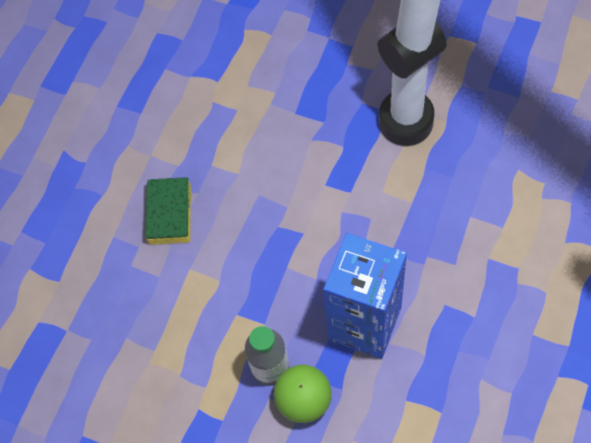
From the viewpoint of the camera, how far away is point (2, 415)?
132.9 centimetres

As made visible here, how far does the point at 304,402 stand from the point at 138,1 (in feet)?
2.325

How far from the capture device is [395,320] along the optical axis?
4.375 feet

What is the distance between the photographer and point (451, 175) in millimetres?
1432

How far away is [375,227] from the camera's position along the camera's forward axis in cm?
140.7

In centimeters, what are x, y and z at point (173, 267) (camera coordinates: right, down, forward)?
(-16.8, 6.3, 140.1)

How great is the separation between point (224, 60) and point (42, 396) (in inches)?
22.03

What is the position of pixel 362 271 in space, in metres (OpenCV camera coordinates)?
(0.077, 0.058, 1.174)

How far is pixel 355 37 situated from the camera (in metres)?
1.537

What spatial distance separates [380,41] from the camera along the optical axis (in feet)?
4.200

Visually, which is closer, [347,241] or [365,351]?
[347,241]

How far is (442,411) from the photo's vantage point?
1296mm

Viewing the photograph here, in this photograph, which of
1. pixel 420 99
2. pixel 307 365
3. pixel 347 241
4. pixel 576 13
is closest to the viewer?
pixel 347 241

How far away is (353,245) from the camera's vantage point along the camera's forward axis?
1.189 meters

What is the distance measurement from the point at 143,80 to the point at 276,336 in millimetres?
496

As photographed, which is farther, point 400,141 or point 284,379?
point 400,141

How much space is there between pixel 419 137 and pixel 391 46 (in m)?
0.209

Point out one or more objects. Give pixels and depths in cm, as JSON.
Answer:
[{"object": "bottle", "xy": [266, 354], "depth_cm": 123.1}]
